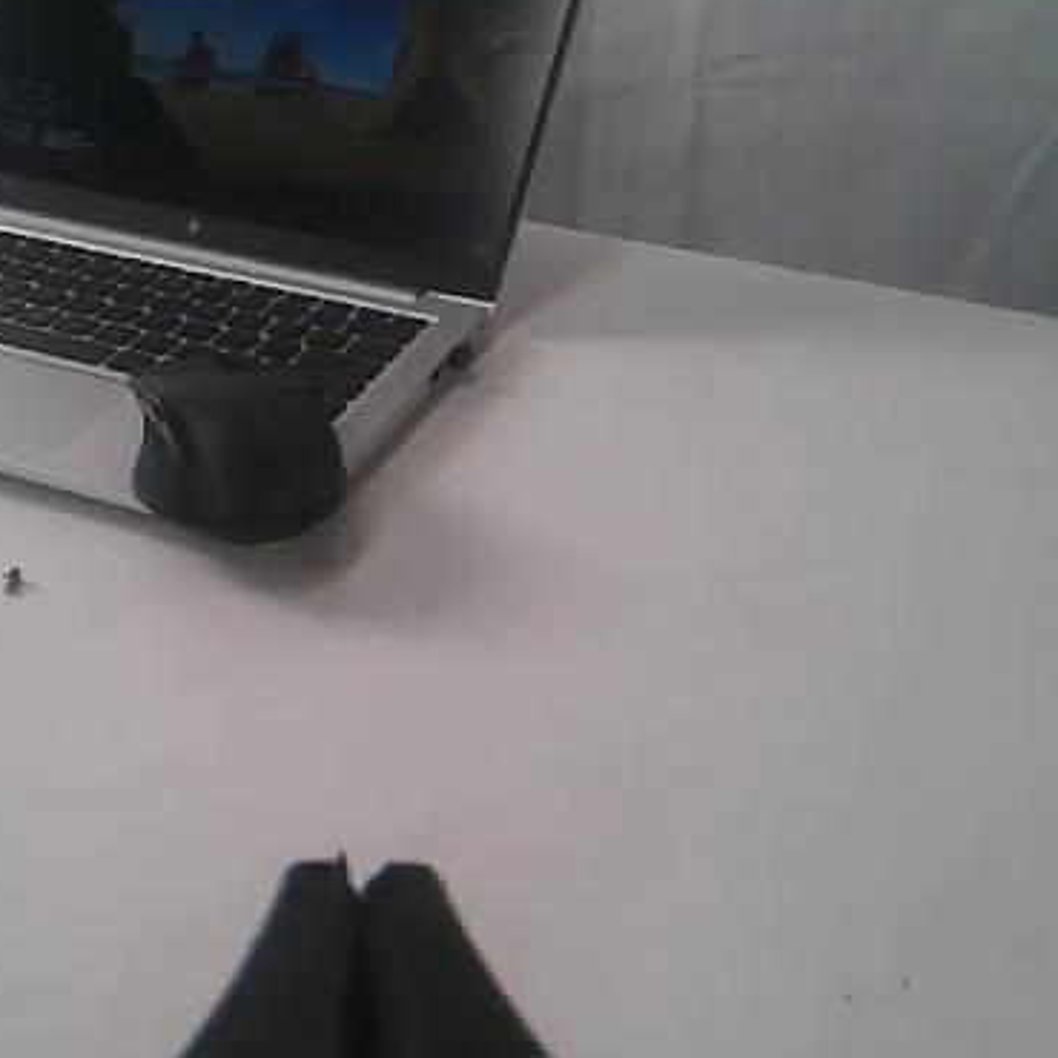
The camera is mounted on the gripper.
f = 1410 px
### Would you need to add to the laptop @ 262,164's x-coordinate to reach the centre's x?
yes

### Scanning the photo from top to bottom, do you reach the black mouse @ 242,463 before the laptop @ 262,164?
no

